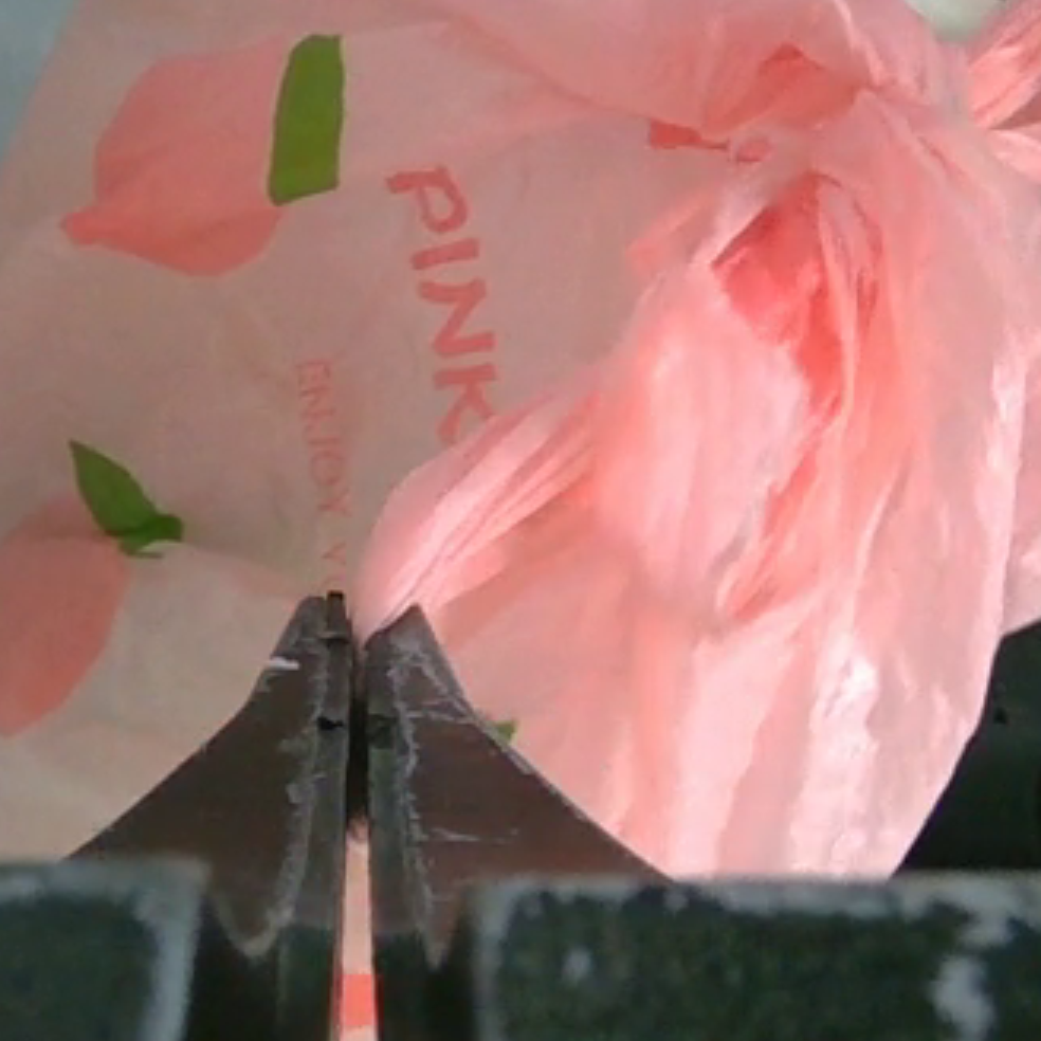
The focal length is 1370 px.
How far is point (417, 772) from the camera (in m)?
0.097
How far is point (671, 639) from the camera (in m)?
0.160
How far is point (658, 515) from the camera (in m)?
0.158
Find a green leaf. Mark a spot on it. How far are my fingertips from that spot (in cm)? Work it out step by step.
Where the fingertips would meet: pixel (366, 643), depth: about 14.9 cm
Green leaf: pixel (309, 87), depth: about 24.7 cm
Ahead = object depth - fingertip depth = 24.7 - 14.9 = 9.8 cm
Right of the fingertips: about -1.1 cm
Down from the fingertips: about -8.8 cm
Straight-line distance = sqrt(ahead^2 + right^2 + down^2) = sqrt(9.8^2 + (-1.1)^2 + (-8.8)^2) = 13.2 cm
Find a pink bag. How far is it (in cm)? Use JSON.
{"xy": [664, 331], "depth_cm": 15.8}
